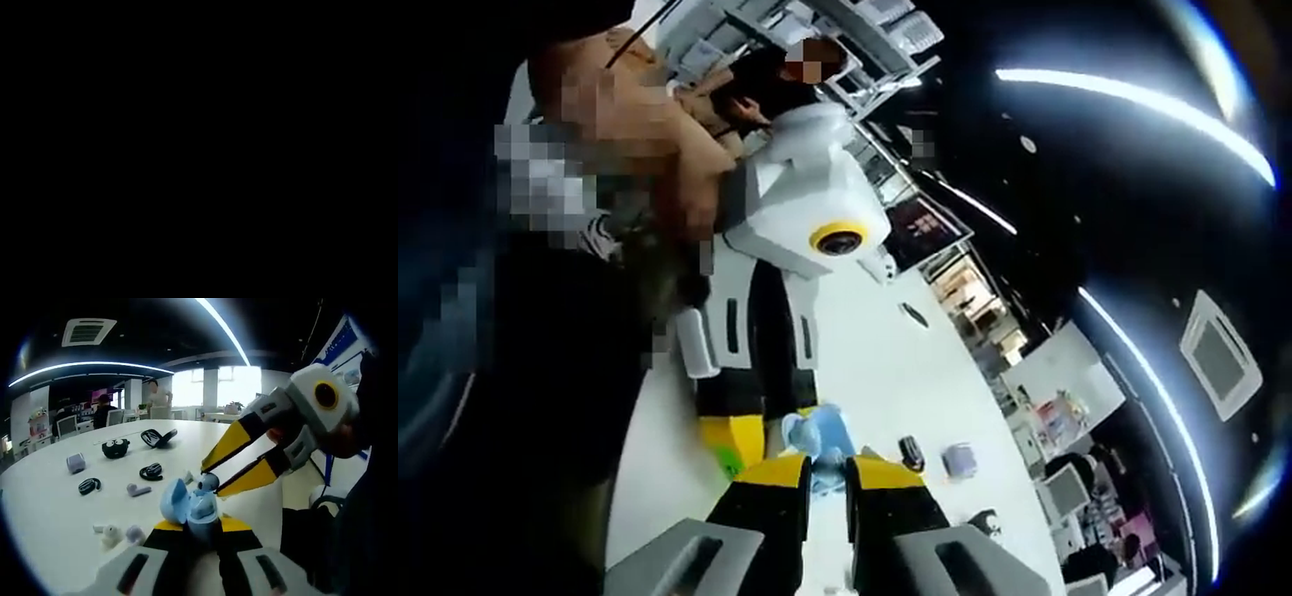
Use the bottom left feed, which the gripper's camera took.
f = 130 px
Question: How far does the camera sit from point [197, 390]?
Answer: ~16 feet

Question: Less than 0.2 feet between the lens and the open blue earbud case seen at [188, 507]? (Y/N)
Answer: N

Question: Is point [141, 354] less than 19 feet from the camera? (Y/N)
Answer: Y

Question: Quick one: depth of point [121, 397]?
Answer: ~18 feet

